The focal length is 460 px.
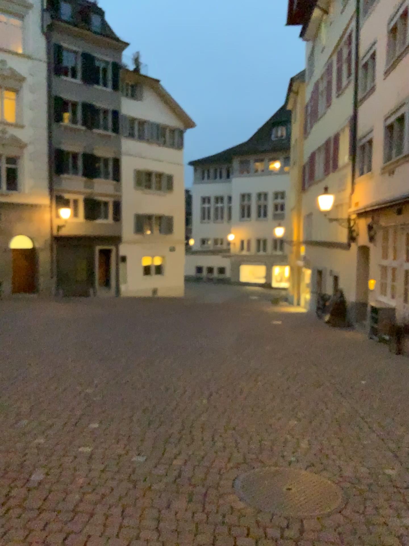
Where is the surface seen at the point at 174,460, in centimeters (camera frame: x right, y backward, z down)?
(-21, -339, 144)

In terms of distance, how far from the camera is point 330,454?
3678 millimetres

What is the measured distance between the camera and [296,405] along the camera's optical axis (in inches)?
196

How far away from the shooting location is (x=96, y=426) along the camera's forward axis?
13.3ft

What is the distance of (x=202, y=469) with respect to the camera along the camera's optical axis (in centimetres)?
326

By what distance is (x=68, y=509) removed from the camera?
8.58 ft

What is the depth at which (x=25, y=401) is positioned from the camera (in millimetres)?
4656

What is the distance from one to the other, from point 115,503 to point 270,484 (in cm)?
105

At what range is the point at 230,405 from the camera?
4.91 m

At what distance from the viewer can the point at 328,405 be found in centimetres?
499

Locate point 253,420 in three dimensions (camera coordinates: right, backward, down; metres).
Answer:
(0.49, -4.46, 1.49)

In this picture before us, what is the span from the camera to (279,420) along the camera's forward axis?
4.48 m

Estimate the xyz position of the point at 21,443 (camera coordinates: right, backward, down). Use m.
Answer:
(-1.42, -3.55, 1.37)

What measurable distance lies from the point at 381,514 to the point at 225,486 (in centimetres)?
96
